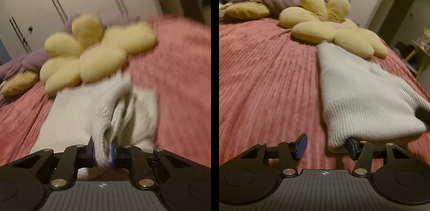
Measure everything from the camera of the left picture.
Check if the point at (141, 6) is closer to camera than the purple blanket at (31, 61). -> Nope
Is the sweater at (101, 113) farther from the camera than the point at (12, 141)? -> Nope
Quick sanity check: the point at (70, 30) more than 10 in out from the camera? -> Yep
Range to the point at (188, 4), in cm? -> Around 231.9 cm
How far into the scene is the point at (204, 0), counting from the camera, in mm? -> Around 1319 mm
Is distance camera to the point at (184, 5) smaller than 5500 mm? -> Yep
